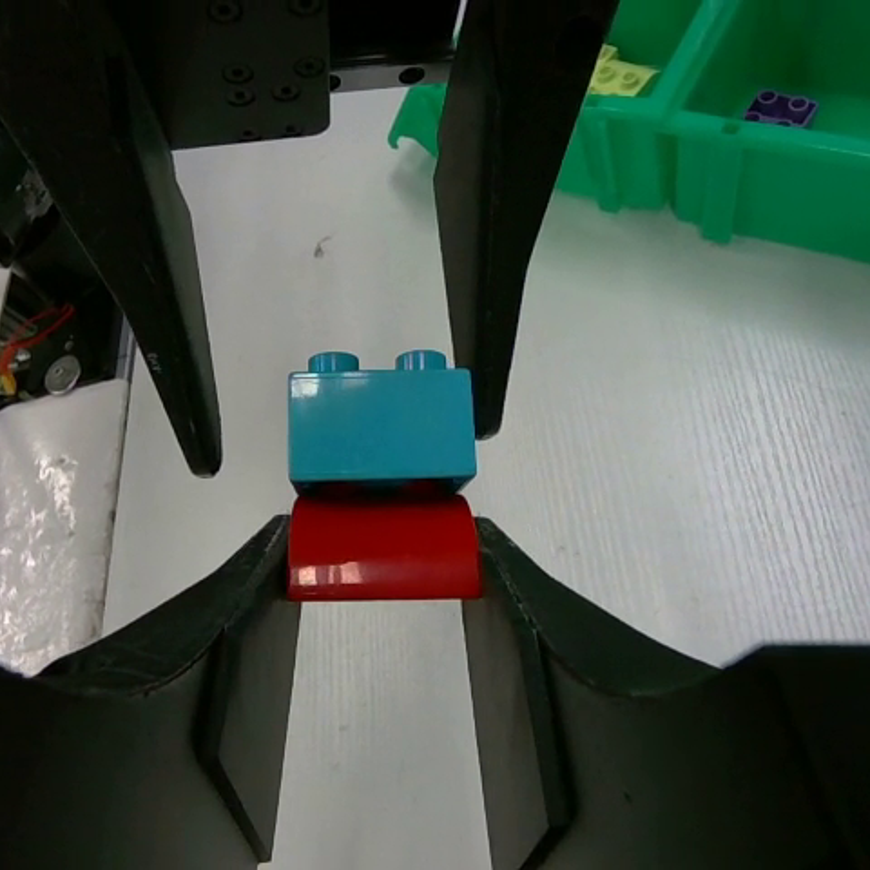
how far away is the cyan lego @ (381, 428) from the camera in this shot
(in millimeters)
about 119 mm
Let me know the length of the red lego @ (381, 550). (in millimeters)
about 31 mm
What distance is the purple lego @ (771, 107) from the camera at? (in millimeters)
about 368 mm
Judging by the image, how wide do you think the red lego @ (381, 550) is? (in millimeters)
about 17 mm
